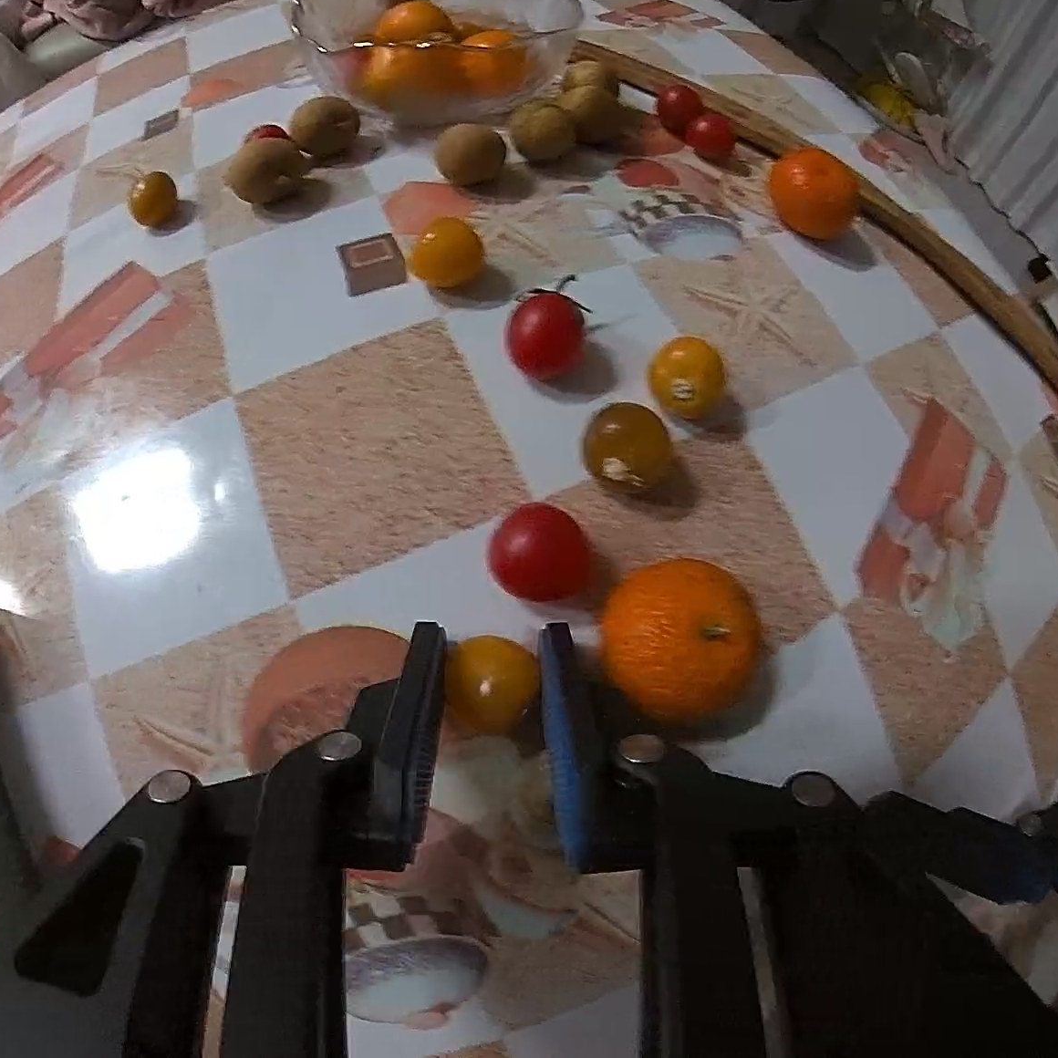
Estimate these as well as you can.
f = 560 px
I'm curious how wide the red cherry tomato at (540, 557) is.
approximately 2.2 centimetres
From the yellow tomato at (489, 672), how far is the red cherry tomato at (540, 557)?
approximately 2.7 centimetres
